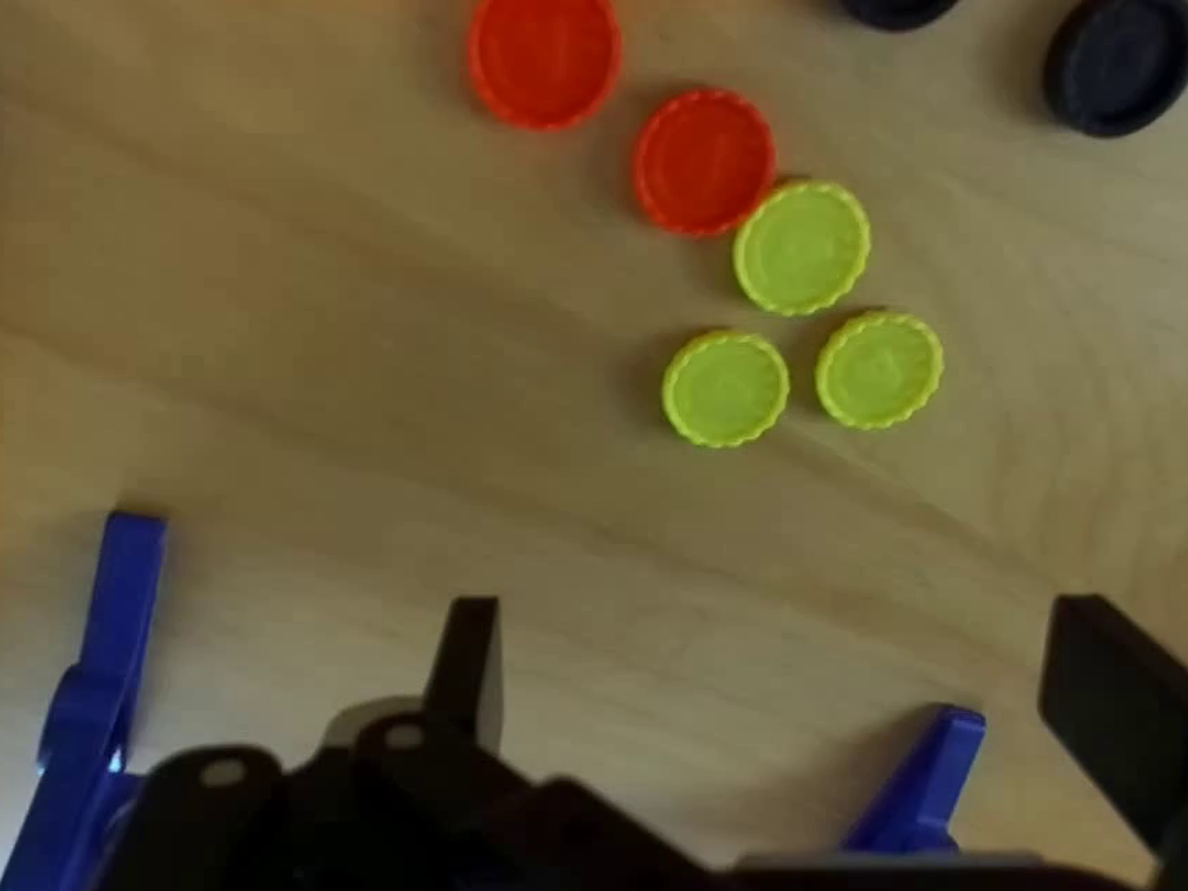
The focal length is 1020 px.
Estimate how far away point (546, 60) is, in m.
0.214
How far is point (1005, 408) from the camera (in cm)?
27.2
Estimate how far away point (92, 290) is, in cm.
23.8
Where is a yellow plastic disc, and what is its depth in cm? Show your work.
Location: (807, 231)
Edge pixels: (752, 300), (854, 198)
Apparent span = √((854 - 752)² + (300 - 198)²) = 144 px
Actual span ≈ 3.2 cm
Depth = focal length · actual span / apparent span = 1020 · 3.2 / 144 = 22.7 cm
